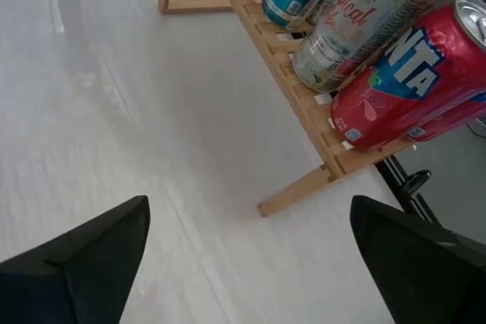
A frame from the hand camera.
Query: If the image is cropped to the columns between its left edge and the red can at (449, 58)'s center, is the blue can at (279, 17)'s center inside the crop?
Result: yes
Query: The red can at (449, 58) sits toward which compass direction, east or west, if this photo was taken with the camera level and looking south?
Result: west
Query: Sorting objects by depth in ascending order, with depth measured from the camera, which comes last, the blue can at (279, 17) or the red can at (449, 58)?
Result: the blue can
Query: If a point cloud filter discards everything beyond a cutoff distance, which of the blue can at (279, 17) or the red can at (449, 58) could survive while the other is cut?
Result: the red can
